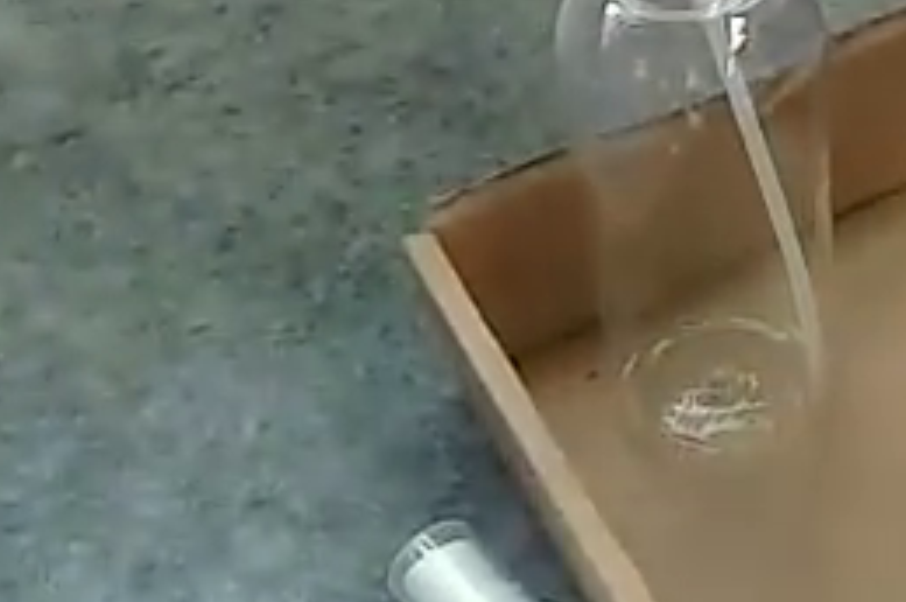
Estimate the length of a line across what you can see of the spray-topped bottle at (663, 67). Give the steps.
Actual span ~ 3.9 cm
Endpoints: (561, 73), (823, 60)
Span in the image = sqrt((823 - 561)**2 + (73 - 60)**2) = 262 px
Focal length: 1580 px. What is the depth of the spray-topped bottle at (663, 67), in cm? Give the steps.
Depth = focal length * actual span / span in the image = 1580 * 3.9 / 262 = 23.5 cm
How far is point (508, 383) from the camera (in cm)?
25.5
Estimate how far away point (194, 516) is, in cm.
29.6
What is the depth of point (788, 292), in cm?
26.9
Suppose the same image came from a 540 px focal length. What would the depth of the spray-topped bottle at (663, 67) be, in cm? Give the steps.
Depth = focal length * actual span / span in the image = 540 * 3.9 / 262 = 8.0 cm
